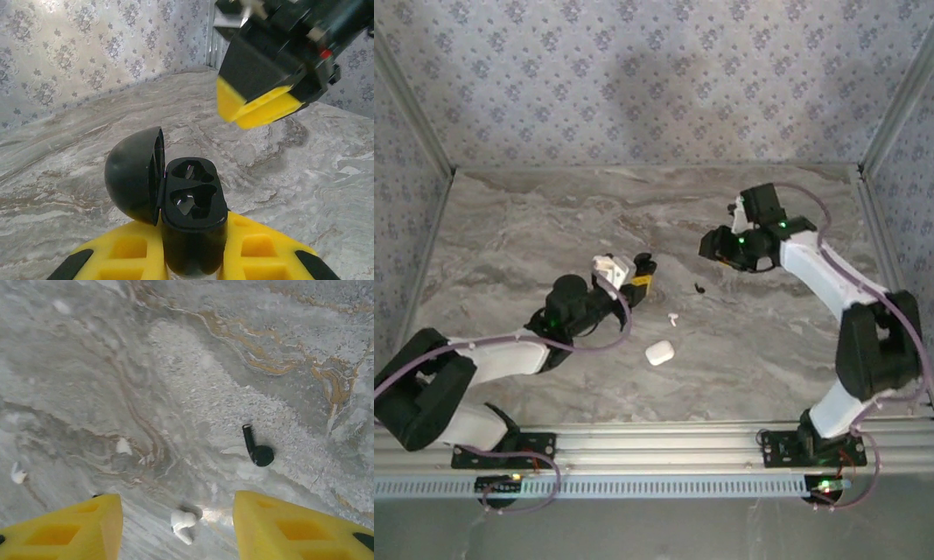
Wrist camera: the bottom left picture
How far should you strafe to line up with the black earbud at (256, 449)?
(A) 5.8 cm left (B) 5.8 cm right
(B) 5.8 cm right
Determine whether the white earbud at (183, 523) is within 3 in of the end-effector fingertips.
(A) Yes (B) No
(B) No
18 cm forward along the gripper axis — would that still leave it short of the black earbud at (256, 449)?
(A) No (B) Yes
(A) No
